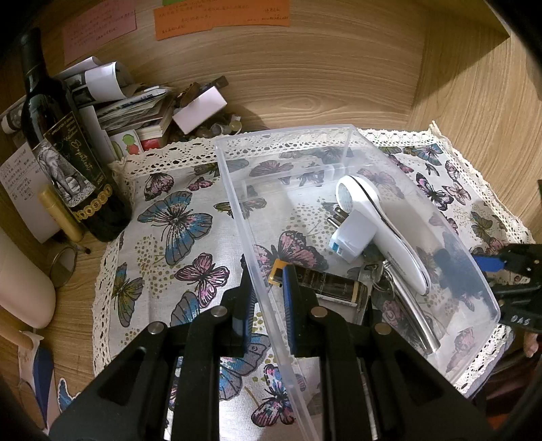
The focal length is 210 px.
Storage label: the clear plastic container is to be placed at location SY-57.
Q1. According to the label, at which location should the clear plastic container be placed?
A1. The clear plastic container should be placed at location SY-57.

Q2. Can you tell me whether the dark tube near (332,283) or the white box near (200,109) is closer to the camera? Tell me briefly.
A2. the dark tube

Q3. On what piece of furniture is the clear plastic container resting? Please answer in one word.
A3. Table

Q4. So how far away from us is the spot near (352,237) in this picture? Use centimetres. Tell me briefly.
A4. Maybe 16.6 cm.

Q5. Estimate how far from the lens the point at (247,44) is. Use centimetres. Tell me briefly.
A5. The depth is 23.7 cm.

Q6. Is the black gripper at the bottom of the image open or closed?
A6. The gripper is open, with a gap between its two jaws.

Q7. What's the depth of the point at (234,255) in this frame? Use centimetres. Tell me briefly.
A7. I'd estimate 19.0 cm.

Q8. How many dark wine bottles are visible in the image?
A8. There is one dark wine bottle visible.

